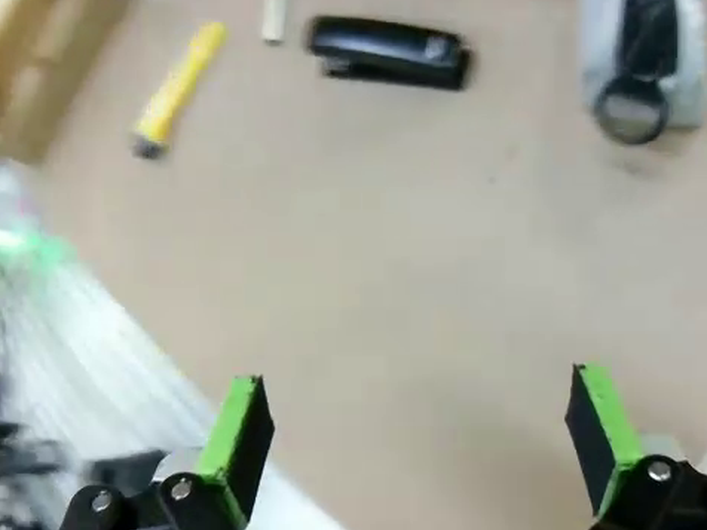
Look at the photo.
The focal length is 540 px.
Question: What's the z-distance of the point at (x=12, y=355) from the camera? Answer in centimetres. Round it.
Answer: 80 centimeters.

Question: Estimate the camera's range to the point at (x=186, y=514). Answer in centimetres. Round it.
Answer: 9 centimeters.

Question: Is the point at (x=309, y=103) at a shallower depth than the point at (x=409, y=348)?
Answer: Nope.

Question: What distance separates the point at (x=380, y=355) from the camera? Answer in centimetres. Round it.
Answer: 37 centimeters.

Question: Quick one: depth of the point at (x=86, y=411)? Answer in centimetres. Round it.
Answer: 69 centimeters.

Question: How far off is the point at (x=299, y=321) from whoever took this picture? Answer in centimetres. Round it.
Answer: 40 centimeters.

